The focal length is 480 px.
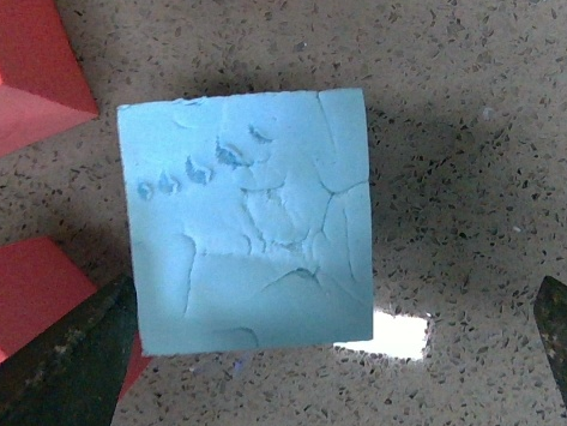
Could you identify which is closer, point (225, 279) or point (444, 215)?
point (225, 279)

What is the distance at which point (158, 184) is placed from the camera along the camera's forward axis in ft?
0.354

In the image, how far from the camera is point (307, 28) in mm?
167

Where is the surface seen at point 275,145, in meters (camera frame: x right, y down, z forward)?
(-0.002, -0.015, 0.108)

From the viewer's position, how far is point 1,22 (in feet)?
0.397

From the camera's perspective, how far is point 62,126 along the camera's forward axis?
162 millimetres

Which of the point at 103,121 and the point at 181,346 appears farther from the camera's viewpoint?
the point at 103,121

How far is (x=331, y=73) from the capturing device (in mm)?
167

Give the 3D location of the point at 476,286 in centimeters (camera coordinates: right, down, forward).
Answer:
(6.9, 2.6, 17.0)

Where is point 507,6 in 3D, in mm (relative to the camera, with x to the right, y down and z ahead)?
(79, -73, 166)

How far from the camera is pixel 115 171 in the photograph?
6.63 inches

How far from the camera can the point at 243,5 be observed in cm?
16.6

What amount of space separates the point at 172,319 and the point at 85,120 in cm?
8.9

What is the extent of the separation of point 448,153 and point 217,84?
0.279ft

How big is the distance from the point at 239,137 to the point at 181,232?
0.025m

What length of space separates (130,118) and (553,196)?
0.145m

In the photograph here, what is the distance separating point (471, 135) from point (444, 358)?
0.080 meters

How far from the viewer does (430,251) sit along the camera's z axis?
170 mm

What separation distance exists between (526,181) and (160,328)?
0.134 metres

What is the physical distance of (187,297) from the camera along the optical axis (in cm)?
11.0

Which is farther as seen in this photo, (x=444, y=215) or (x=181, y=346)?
(x=444, y=215)
